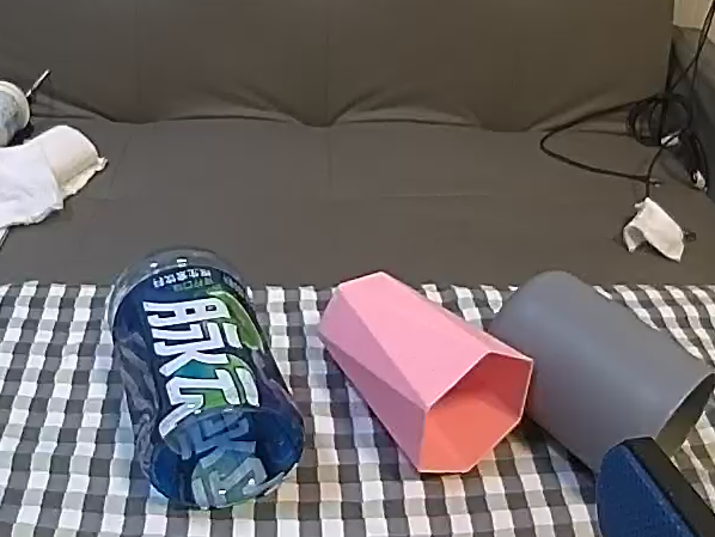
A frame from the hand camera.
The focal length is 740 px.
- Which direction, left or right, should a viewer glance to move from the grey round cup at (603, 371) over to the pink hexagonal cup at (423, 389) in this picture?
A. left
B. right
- A
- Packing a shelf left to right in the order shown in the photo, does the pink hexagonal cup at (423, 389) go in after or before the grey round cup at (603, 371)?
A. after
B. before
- B
